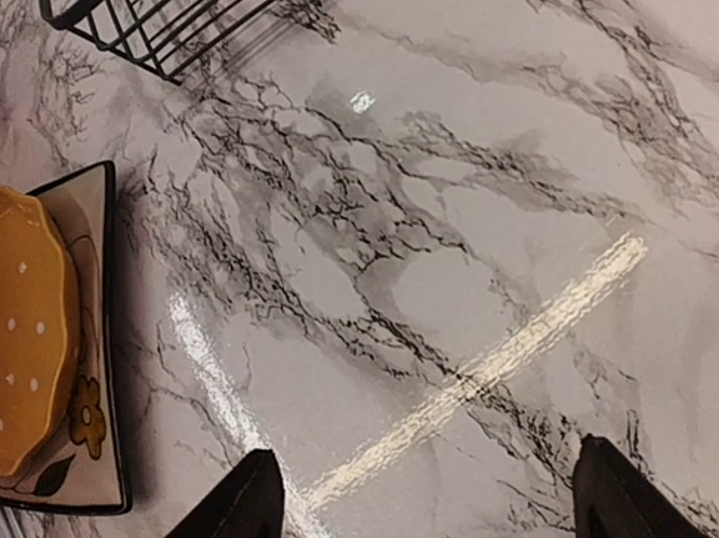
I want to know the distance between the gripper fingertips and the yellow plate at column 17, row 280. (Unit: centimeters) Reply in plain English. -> Looks like 31.5 centimetres.
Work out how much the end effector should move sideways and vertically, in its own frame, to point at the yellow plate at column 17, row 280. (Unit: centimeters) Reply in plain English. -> It's 26.5 centimetres left and 6.6 centimetres down in the gripper's frame.
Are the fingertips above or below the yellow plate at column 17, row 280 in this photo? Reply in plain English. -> In the photo, the fingertips are below the yellow plate at column 17, row 280.
